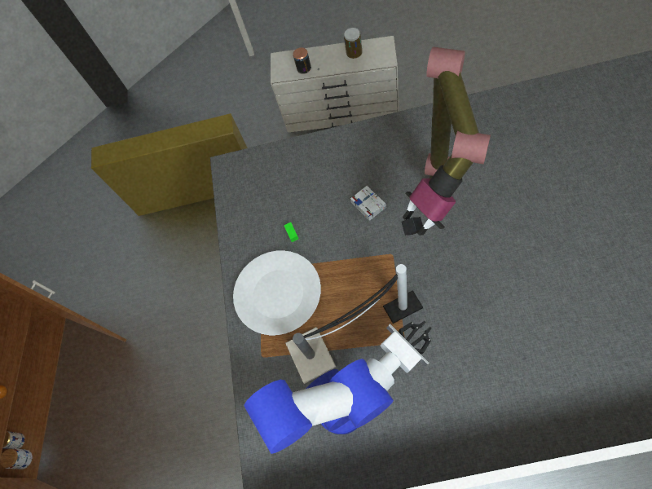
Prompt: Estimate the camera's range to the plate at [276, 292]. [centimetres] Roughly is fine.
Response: Roughly 159 centimetres.

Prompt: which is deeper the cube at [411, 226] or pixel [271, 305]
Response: Pixel [271, 305] is farther.

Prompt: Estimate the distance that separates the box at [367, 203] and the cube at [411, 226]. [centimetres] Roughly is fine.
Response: Around 44 centimetres, point to point.

